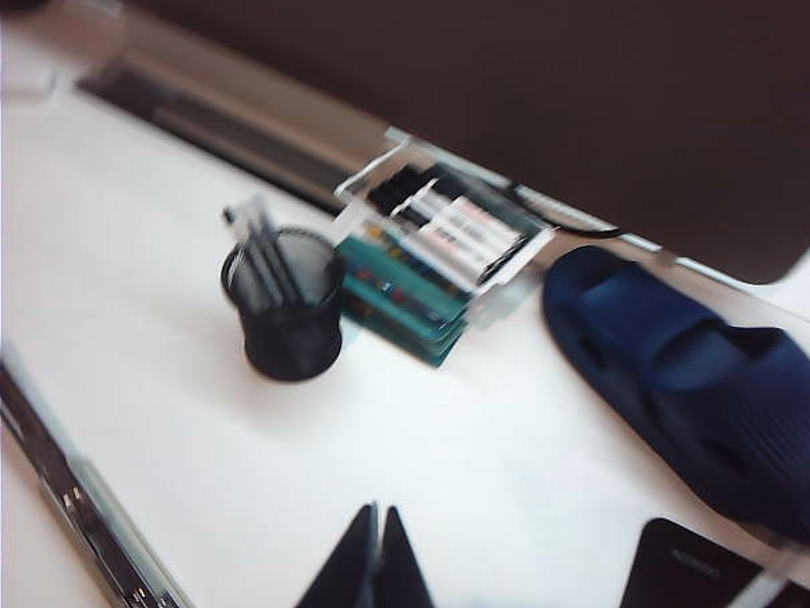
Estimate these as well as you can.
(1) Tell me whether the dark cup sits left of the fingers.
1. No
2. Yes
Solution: 2
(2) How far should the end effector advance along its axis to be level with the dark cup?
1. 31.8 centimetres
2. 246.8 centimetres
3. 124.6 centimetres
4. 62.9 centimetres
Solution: 1
